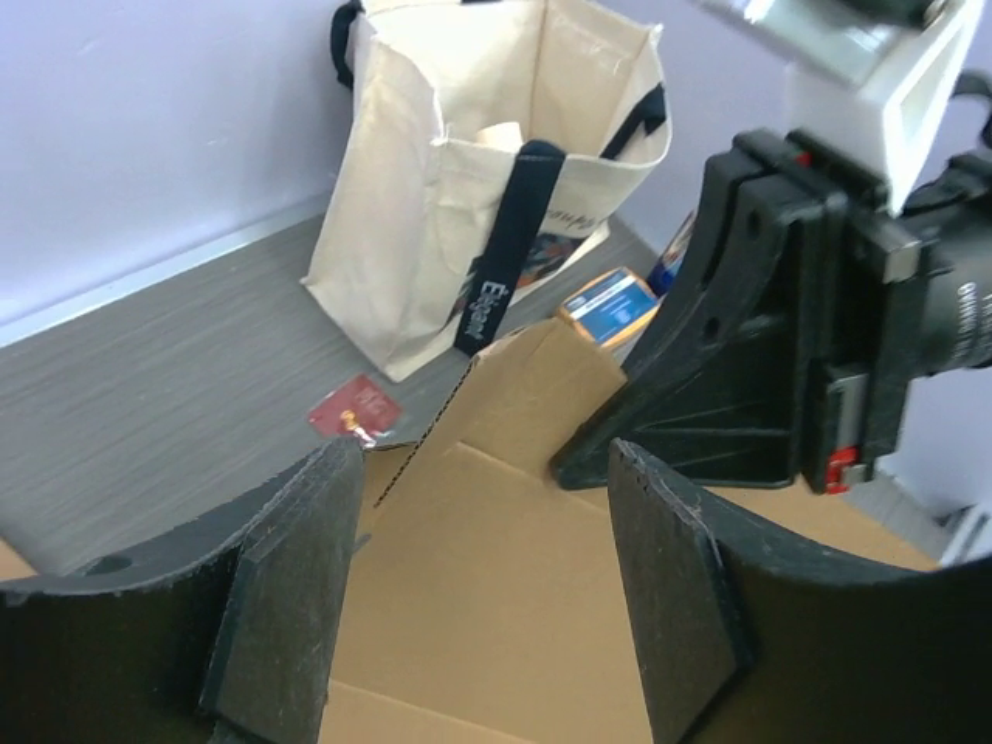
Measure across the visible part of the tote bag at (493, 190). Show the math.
Actual size ≈ 23.8 cm
Opposite edges: (340, 173), (619, 205)
Apparent size = √((619 - 340)² + (205 - 173)²) = 281 px
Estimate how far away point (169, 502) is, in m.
0.49
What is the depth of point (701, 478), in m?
0.21
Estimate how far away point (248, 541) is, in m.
0.08
